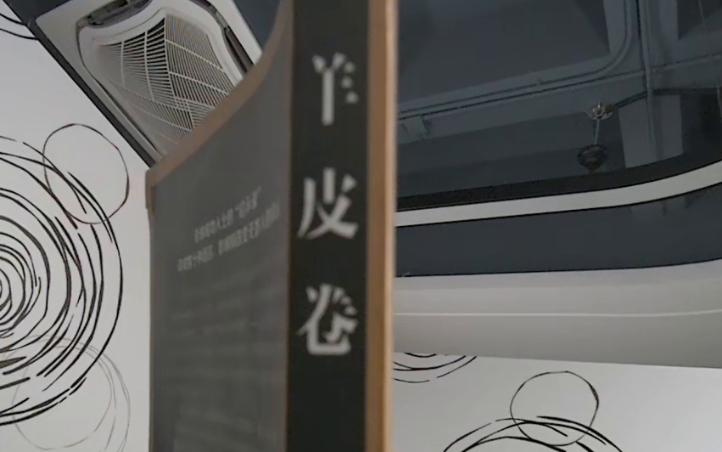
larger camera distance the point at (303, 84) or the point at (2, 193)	point at (2, 193)
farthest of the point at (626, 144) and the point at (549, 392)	point at (626, 144)
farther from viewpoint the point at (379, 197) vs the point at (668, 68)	point at (668, 68)
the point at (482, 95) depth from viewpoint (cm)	249.3
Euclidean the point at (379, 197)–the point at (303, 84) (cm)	1.5
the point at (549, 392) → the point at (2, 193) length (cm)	77.7
